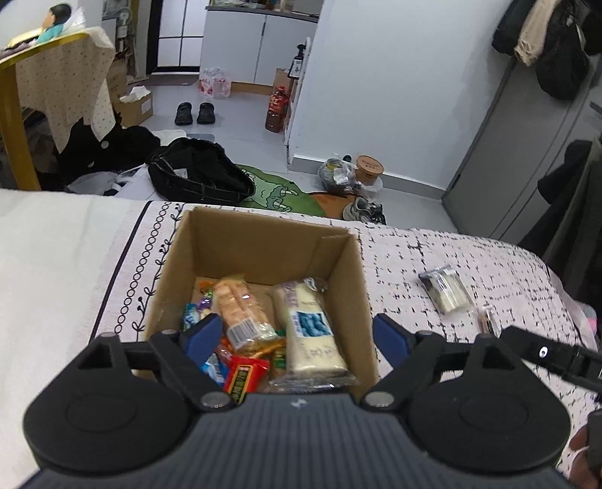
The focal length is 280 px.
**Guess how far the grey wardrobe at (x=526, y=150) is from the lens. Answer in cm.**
87.4 centimeters.

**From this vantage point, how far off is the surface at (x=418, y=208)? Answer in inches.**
55.4 inches.

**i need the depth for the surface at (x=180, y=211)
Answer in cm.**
36.0 centimeters.

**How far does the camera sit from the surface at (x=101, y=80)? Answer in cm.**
49.7 centimeters.

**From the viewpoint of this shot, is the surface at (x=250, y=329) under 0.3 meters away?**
Yes.

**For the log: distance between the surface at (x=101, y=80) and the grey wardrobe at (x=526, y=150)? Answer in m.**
1.585 meters.

